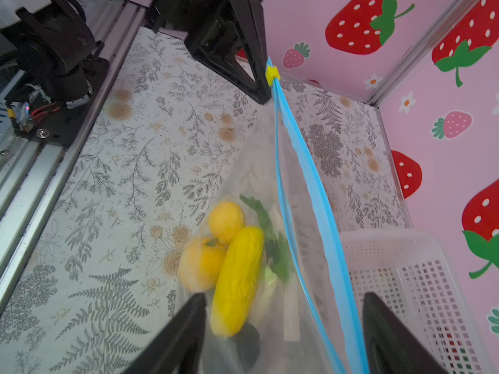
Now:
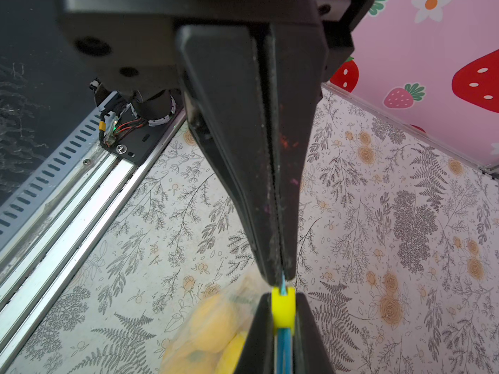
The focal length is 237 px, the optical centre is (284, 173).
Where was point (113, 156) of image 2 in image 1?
[34, 143]
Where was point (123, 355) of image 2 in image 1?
[110, 305]
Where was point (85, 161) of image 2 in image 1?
[2, 152]
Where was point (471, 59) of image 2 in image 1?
[332, 15]
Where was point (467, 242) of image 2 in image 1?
[364, 149]
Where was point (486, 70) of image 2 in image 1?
[344, 22]
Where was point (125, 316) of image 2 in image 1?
[101, 274]
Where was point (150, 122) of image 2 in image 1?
[68, 104]
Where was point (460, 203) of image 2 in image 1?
[353, 125]
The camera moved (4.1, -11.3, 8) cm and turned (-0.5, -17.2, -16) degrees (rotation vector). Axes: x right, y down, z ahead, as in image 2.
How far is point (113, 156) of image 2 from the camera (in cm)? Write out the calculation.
Match in image 1: (34, 143)
Lens distortion: small
With the camera's turn undone = (34, 143) rotated by (0.5, 17.2, 16) degrees = (163, 102)
Parallax in y = 102 - 156 = -54 px
Pixels from centre = 102 - 173 = -71 px
Depth = (focal length * move down - pixels from centre * move ahead) / parallax = (237 * (-11.3) - (-71) * 8) / (-54) = (-2678.1 - (-568)) / (-54) = -2110.1 / (-54) = 39.1 cm
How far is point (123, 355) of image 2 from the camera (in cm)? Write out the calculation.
Match in image 1: (110, 305)
Lens distortion: small, but non-square pixels can throw off triangulation
Depth ~ 30.6 cm
